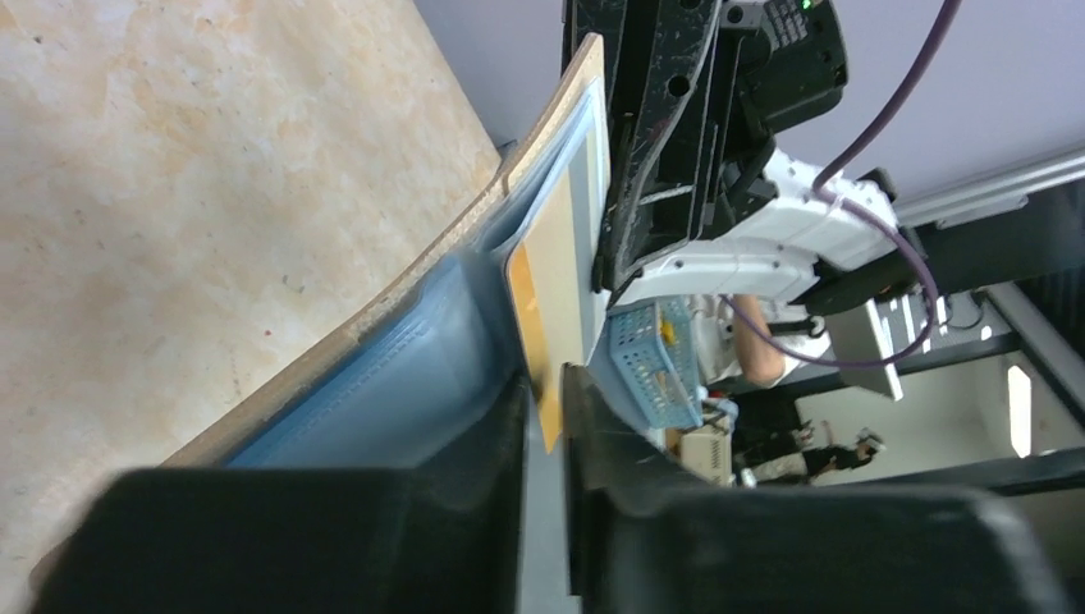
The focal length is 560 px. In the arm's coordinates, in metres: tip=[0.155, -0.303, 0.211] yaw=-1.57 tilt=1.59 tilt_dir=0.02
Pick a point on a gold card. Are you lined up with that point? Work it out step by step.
Gold card: at (553, 294)
Spot straight below the gripper: (127, 515)
Gap right in the image ≈ -0.015 m (measured in the arm's xy plane; from this camera angle, the point appears right of the landing spot)
Gap up in the image ≈ 0.015 m
Image right, in the arm's axes = (cos(yaw), sin(yaw)) = (cos(-1.57), sin(-1.57)) = (0.001, -1.000)
Image up, in the arm's axes = (-sin(yaw), cos(yaw)) = (1.000, 0.001)
Move = gap right × image right + gap up × image up = -0.015 × (0.001, -1.000) + 0.015 × (1.000, 0.001) = (0.015, 0.015) m
Target = tip + move = (0.155, -0.303) + (0.015, 0.015) = (0.170, -0.288) m
Distance to move = √(0.015² + 0.015²) = 0.021 m
Lined up (within 0.02 m)? 0.021 ≥ 0.02, so no
